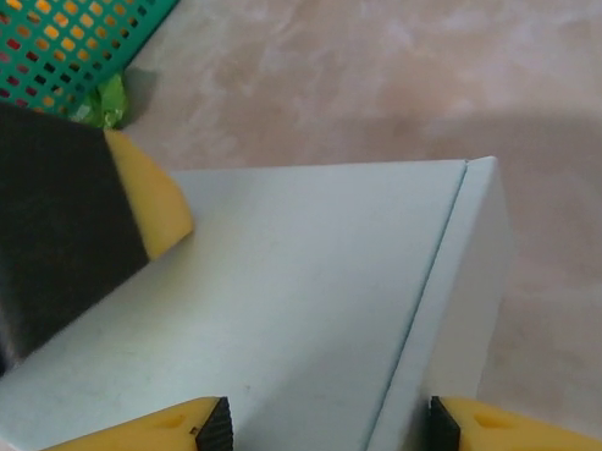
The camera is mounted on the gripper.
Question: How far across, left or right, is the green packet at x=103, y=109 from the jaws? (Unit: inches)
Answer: Left by 6.2 inches

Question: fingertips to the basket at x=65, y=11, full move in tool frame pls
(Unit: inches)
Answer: Left by 6.9 inches, up by 2.8 inches, forward by 11.2 inches

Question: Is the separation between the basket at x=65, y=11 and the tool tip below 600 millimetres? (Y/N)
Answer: Y

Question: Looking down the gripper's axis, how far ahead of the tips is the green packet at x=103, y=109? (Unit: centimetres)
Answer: 27.7 centimetres

